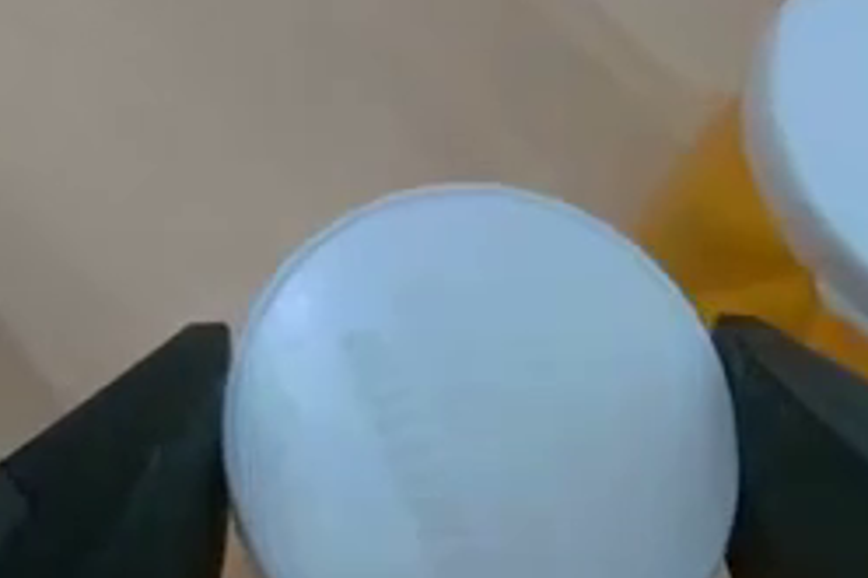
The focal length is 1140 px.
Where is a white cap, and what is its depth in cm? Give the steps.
Location: (477, 404)
Opposite edges: (225, 448), (733, 448)
Span in the image = 733 - 225 = 508 px
Physical span: about 4.2 cm
Depth = focal length * physical span / span in the image = 1140 * 4.2 / 508 = 9.4 cm
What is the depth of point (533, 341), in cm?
9.9
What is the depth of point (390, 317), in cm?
10.0
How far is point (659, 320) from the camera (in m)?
0.100
